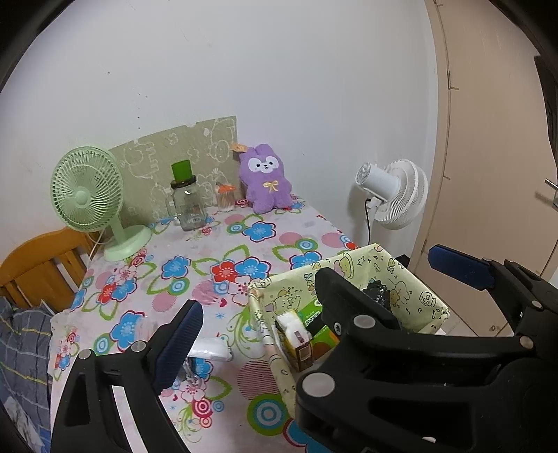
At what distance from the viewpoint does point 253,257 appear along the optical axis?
443mm

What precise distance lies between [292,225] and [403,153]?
0.77 meters

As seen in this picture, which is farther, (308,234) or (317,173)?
(317,173)

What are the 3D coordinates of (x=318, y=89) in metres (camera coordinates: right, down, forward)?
(0.129, -0.533, 0.597)

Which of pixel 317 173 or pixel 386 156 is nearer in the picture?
pixel 317 173

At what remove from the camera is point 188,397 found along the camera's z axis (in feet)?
0.68

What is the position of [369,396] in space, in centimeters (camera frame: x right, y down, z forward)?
(2.2, 3.8, 4.0)

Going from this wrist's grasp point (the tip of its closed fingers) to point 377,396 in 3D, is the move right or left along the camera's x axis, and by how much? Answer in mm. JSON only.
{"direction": "right", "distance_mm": 24}

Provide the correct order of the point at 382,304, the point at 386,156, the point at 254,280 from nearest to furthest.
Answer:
the point at 382,304 → the point at 254,280 → the point at 386,156

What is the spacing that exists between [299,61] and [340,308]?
767mm

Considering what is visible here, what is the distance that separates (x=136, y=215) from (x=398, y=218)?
0.90 m

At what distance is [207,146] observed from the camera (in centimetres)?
58.5

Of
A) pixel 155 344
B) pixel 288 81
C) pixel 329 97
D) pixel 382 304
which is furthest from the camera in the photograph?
pixel 329 97

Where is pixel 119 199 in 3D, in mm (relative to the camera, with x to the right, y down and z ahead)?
(-381, -104, 391)

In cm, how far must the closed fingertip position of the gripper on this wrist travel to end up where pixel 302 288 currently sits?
14.2

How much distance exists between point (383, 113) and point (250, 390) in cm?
101.2

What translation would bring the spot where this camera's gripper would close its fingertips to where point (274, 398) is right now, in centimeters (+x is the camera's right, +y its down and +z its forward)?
(-0.8, 15.4, 8.1)

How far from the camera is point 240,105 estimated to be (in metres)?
0.55

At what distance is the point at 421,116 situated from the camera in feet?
2.56

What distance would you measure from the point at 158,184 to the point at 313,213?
0.49 metres

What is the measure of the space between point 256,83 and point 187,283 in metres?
0.60

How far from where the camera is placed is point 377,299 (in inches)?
9.84

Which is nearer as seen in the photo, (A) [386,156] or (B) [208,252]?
(B) [208,252]

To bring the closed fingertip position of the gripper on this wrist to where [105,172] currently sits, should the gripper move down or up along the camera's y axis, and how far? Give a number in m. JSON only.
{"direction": "up", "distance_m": 0.188}

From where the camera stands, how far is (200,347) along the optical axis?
9.44 inches

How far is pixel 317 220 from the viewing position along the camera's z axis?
0.56m

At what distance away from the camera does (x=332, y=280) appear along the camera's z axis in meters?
0.09
